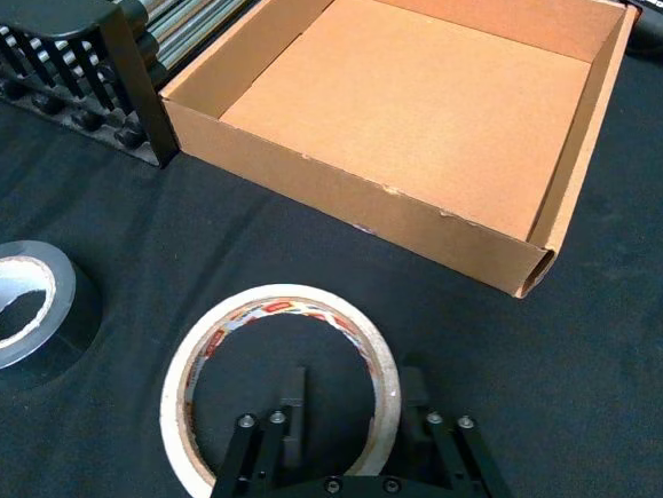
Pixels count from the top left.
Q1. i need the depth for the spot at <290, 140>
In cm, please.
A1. 26.2

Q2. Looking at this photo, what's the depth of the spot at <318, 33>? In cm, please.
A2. 31.9

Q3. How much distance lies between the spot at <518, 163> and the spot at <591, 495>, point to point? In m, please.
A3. 0.164

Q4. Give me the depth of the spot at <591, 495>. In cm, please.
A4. 16.1

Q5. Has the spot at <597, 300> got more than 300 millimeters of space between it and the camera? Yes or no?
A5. no

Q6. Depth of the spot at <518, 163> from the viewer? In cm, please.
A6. 25.0

